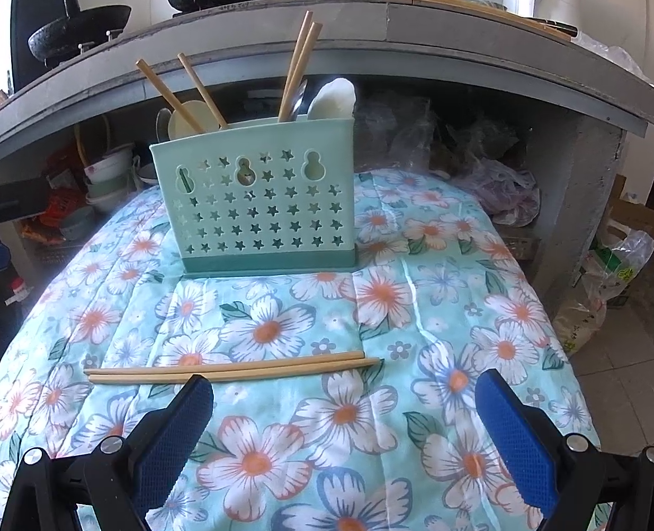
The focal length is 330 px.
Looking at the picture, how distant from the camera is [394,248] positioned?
0.324 meters

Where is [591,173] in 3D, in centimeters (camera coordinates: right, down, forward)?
(50.6, -18.9, 45.7)

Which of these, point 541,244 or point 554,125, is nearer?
point 554,125

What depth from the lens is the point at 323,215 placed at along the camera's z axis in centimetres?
28.2

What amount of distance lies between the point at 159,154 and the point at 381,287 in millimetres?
232

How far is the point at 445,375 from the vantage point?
21.1cm

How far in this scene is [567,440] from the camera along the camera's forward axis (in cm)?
5.8

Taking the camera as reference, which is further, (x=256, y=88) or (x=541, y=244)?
(x=256, y=88)

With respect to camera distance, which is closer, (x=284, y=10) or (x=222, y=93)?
(x=284, y=10)

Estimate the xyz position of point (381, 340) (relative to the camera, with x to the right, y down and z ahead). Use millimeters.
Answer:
(41, 56, 239)

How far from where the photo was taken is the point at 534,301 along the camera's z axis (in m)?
0.280

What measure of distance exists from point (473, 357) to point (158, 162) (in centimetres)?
31.2

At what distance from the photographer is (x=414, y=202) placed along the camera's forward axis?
422 mm

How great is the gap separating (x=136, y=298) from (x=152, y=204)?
222 mm

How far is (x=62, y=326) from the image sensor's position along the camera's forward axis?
0.801 ft

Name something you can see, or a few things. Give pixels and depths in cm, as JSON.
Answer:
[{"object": "floral cloth", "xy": [346, 466], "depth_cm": 15.7}, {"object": "mint-green star-holed utensil holder", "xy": [261, 212], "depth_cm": 28.3}]

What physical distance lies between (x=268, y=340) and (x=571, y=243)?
25.99 inches

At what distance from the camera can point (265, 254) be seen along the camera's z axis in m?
0.305
